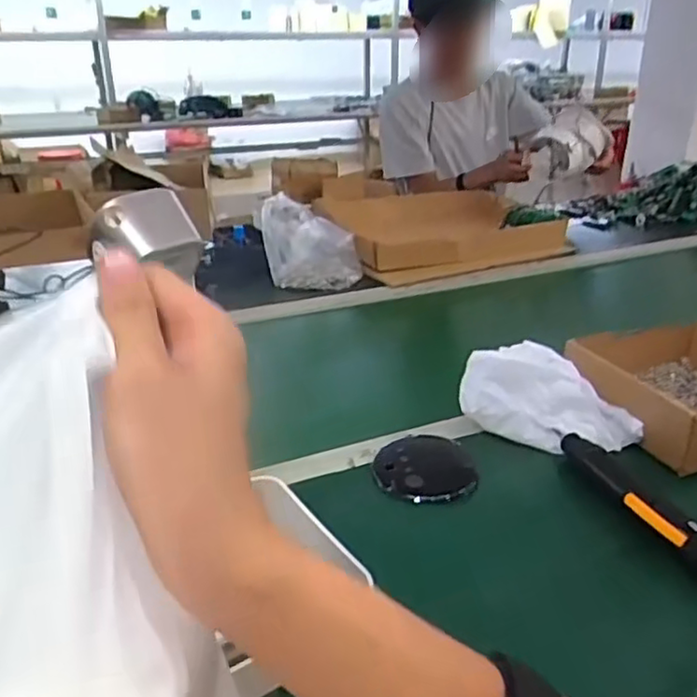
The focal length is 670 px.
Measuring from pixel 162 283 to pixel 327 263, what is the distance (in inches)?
38.28

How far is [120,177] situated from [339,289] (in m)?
1.35

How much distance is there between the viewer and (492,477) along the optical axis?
670 millimetres

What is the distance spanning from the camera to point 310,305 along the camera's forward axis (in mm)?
1164

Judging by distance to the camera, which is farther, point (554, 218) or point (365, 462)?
point (554, 218)

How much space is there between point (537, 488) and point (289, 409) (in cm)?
61.0

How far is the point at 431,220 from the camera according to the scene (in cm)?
156.1

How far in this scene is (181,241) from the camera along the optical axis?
964 millimetres

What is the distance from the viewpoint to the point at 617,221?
1535 millimetres

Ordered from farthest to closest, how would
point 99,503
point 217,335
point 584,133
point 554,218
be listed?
point 584,133
point 554,218
point 217,335
point 99,503

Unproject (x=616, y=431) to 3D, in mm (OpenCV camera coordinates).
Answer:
(277, 85, 696)

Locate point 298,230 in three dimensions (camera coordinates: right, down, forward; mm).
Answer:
(-89, -211, 1200)

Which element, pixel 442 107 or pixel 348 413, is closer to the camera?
pixel 348 413

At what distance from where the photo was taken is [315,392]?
120.5cm

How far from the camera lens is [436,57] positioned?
1.60m

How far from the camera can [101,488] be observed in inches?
9.26

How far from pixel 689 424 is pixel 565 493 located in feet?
0.45

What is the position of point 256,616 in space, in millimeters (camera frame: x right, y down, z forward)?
(-33, 96, 240)

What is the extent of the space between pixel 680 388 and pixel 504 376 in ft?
0.85

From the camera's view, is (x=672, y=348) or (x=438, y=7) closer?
(x=672, y=348)

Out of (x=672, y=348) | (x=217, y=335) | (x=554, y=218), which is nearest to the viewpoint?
(x=217, y=335)

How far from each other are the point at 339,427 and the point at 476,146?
91.5cm

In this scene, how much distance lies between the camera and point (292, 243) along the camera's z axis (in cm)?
120.9
